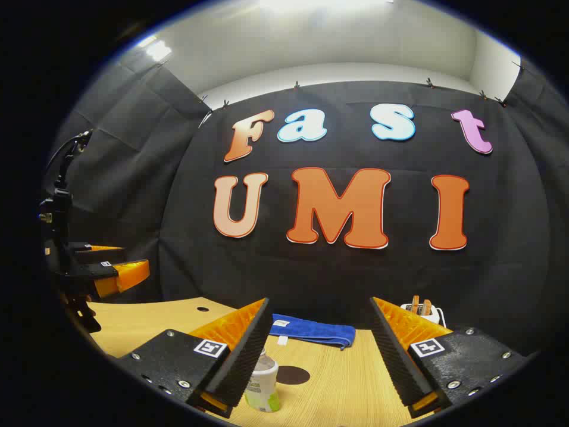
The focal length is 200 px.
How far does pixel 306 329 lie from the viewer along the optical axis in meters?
0.515

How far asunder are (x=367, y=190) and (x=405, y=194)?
0.408 ft

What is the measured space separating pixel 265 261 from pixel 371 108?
815 mm

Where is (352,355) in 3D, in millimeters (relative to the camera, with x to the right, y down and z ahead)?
(163, 451, 361)

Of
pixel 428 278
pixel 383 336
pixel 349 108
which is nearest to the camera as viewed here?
pixel 383 336

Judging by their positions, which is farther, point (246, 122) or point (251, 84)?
point (251, 84)

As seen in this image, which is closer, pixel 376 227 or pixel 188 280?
pixel 376 227

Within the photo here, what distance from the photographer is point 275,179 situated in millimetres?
707

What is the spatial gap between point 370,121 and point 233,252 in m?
0.801

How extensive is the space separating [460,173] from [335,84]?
2.419ft

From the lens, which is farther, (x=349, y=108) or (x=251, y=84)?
(x=251, y=84)

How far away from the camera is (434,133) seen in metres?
0.483

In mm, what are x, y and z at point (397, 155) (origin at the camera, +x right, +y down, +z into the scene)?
(374, -230, 534)

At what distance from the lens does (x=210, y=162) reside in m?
0.888

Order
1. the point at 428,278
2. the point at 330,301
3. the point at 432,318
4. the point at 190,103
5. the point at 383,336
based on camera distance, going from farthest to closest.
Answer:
the point at 190,103, the point at 330,301, the point at 428,278, the point at 432,318, the point at 383,336

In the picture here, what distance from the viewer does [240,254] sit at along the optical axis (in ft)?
2.351

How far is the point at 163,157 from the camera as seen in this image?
852 mm

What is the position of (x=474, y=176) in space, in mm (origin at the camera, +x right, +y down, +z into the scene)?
(646, -160, 396)

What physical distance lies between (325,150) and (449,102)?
0.679m

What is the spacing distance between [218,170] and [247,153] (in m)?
0.169

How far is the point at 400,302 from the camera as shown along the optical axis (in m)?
0.461

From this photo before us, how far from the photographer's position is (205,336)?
8.1 cm

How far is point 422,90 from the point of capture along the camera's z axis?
0.524m
